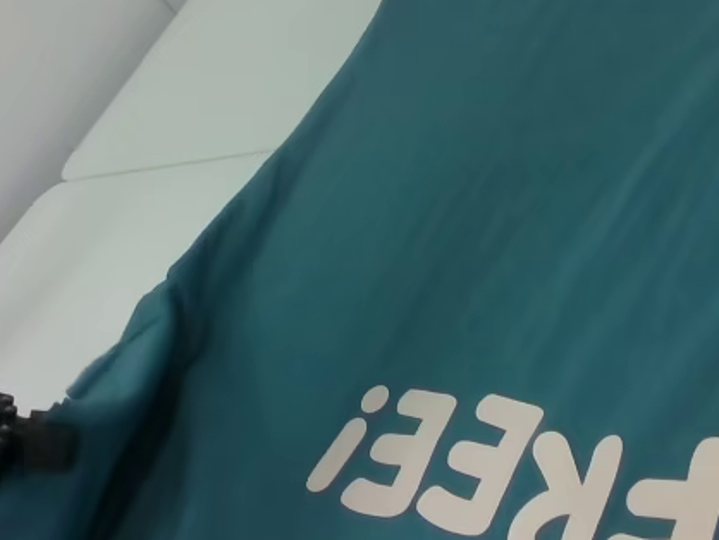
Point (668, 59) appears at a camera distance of 46.2 cm.
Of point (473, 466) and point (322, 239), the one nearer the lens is point (473, 466).
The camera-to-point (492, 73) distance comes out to 54.6 cm.
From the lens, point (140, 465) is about 50.0 cm away.
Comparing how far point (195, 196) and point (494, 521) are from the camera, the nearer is point (494, 521).
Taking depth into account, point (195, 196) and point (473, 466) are 36.1 cm apart.
